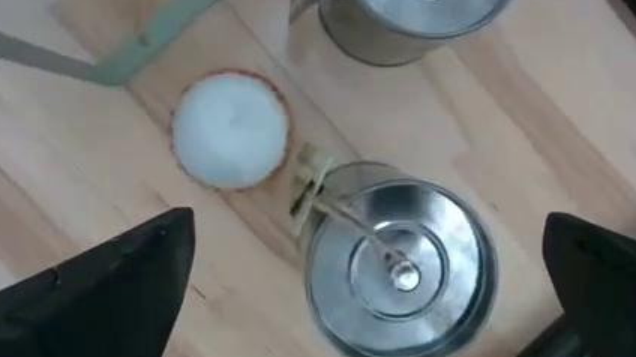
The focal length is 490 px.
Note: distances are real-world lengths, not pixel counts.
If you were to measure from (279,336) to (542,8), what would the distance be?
241 mm

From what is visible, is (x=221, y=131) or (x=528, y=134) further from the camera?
(x=528, y=134)

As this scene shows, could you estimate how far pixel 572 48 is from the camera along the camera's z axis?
10.87 inches

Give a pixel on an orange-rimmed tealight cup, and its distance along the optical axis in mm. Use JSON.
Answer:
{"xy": [230, 132], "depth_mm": 239}

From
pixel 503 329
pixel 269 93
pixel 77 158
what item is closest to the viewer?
pixel 269 93

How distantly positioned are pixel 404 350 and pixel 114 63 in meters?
0.203

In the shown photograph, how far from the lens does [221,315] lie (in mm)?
280

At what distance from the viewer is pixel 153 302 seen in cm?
8.9

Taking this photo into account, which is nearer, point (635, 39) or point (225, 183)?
point (225, 183)

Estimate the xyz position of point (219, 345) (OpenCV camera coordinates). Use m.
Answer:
(-0.055, 0.094, 0.282)

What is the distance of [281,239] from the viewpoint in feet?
0.908

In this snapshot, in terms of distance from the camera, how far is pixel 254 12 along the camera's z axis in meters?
0.261

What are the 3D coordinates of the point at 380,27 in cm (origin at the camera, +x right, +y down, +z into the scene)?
(2.5, -6.0, 19.1)

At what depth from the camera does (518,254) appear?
0.289 meters

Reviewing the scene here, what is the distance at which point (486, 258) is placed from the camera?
0.656 ft

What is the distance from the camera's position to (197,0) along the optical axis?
25.8cm

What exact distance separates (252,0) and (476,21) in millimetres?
127

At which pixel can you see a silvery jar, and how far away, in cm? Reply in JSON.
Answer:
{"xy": [398, 269], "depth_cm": 19.2}

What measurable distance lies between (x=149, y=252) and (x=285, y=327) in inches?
8.28
